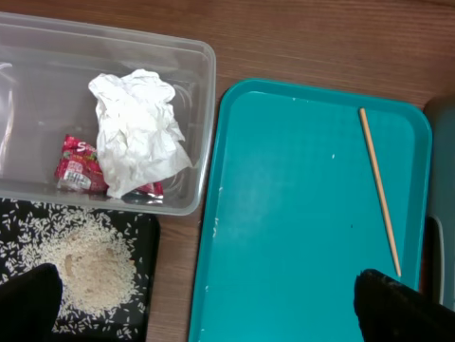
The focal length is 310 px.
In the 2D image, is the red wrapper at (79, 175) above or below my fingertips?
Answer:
In the 2D image, the red wrapper at (79, 175) is above the fingertips.
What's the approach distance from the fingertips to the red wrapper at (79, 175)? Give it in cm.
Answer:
Roughly 26.5 cm.
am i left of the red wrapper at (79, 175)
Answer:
No.
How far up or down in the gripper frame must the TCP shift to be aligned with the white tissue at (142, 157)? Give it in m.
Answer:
It's 0.077 m down.
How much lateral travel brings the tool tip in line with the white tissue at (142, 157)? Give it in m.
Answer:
0.082 m to the left.
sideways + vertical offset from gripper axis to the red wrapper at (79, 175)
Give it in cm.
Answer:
You'd move 16.0 cm to the left and 9.7 cm down.
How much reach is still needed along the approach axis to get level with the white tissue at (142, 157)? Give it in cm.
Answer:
27.4 cm or so.
